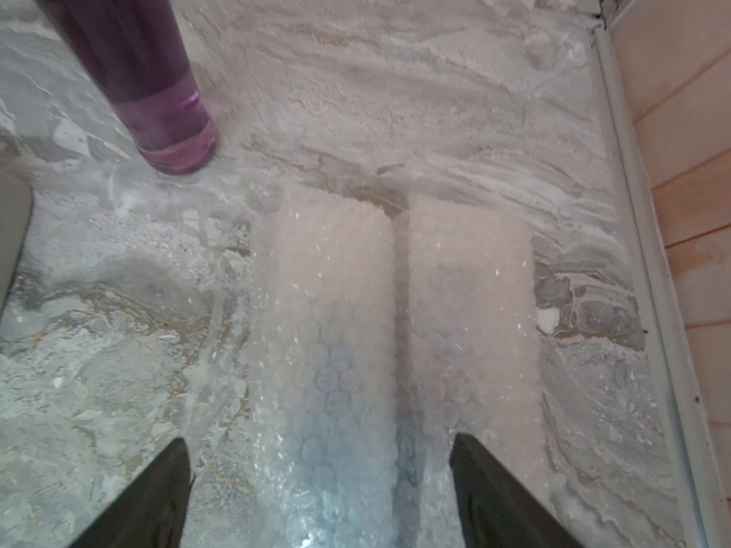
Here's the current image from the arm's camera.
(1) Is the bubble wrap at column 474, row 342 left or right of the robot hand?
A) right B) left
Solution: A
(2) Is the purple wine bottle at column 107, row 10 left or right of the robot hand?
A) left B) right
Solution: A
(3) Tell me whether the jaws would still fall short of the purple wine bottle once pushed 20 cm along their axis.
A) Yes B) No
Solution: B
(4) Quick check: fingertips to the bubble wrap at column 474, row 342, along the approach axis, how far?
A) 4 cm B) 11 cm C) 7 cm
Solution: C
